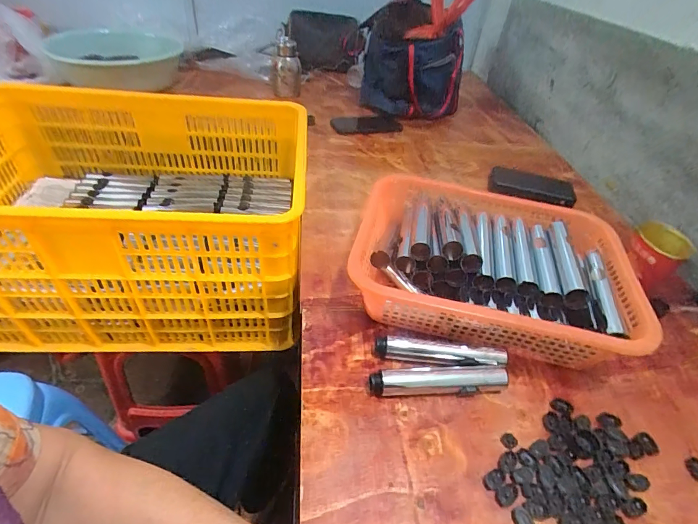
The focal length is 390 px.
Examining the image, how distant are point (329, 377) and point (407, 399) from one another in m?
0.09

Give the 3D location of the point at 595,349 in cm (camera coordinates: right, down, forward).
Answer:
(26.4, 9.4, 41.5)

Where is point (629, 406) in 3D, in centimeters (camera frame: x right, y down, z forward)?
(31.3, 16.1, 43.1)

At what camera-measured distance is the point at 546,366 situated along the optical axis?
46.0 cm

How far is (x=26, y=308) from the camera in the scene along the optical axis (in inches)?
23.91

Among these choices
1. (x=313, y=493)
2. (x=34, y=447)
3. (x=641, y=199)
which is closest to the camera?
(x=34, y=447)

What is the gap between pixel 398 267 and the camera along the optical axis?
501 mm

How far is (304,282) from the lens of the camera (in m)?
0.54

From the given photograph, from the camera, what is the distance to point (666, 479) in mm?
374

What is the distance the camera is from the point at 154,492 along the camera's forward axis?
28.4 centimetres

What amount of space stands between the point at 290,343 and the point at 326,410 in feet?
1.06

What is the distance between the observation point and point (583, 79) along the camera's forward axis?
821mm

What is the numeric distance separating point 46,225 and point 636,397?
0.75m

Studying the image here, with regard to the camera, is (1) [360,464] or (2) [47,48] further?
(2) [47,48]

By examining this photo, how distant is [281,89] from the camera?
105.0cm

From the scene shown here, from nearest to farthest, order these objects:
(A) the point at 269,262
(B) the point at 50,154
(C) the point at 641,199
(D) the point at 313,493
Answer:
1. (D) the point at 313,493
2. (A) the point at 269,262
3. (C) the point at 641,199
4. (B) the point at 50,154

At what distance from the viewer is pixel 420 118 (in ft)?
2.93

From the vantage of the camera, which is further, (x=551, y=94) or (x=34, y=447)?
(x=551, y=94)

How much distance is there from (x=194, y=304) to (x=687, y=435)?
664 mm

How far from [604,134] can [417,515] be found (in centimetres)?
78.0

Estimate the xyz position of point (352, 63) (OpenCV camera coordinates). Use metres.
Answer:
(0.009, -0.528, 1.032)

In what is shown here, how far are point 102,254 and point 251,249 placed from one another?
205 mm

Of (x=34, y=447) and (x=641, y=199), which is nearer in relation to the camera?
(x=34, y=447)
